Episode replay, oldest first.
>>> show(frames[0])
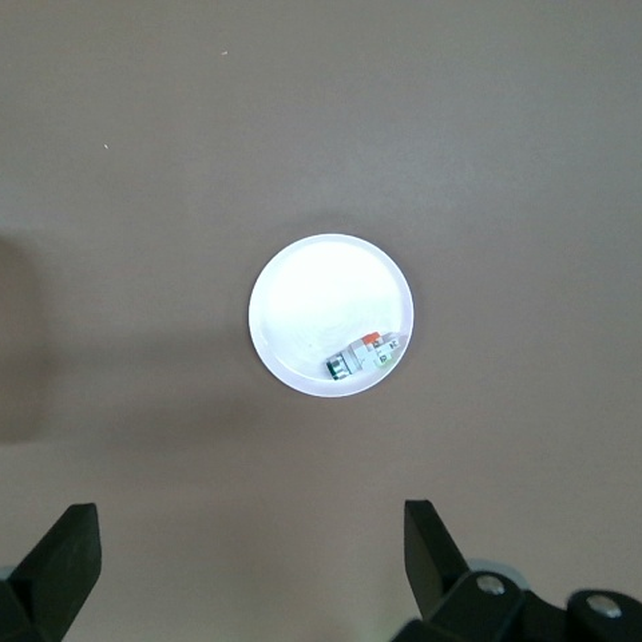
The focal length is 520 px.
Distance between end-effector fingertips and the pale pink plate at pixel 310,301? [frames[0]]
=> 17 in
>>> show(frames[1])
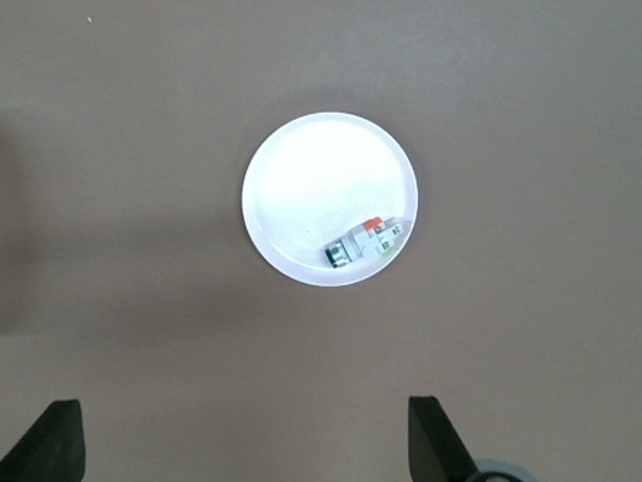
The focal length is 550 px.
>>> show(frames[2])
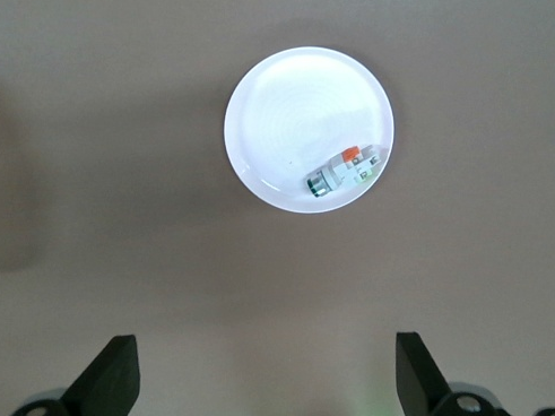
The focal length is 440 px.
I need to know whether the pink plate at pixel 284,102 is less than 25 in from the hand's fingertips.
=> Yes
